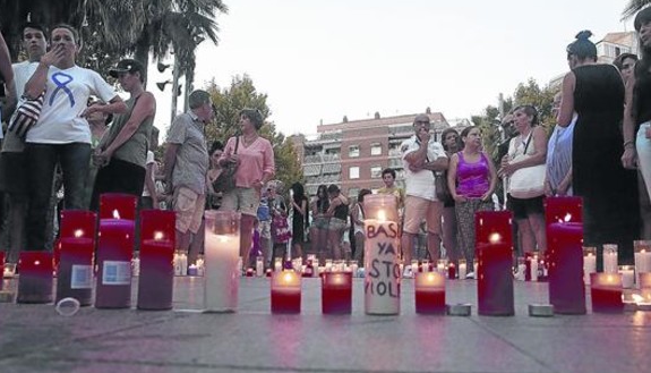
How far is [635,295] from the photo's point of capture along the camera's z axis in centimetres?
284

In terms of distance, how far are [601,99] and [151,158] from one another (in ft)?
13.9

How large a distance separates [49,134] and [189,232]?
2.15m

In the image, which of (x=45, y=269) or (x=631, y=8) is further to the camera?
(x=631, y=8)

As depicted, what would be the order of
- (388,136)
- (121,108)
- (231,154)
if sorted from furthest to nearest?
(388,136) → (231,154) → (121,108)

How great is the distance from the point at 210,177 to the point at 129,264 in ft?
16.7

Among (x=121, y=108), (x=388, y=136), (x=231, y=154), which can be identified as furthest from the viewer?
(x=388, y=136)

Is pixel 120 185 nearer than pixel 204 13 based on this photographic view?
Yes

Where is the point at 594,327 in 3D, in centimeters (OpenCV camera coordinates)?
(77, 40, 201)

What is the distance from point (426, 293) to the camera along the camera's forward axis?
2.37 metres

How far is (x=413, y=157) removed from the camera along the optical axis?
269 inches

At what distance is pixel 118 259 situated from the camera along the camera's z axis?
8.15ft

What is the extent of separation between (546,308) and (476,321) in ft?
1.00

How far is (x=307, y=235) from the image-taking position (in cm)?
1159

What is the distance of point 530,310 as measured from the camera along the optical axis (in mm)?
2341

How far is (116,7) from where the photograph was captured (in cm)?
1577

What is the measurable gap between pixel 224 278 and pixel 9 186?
289 cm

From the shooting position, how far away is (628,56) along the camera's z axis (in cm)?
619

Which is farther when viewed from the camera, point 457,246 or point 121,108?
point 457,246

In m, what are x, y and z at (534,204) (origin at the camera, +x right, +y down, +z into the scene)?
(1.83, 0.16, 6.08)

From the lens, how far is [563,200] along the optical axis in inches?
92.9

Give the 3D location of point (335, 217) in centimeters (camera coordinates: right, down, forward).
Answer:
(17, 50, 1131)

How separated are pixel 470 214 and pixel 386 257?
4277 mm
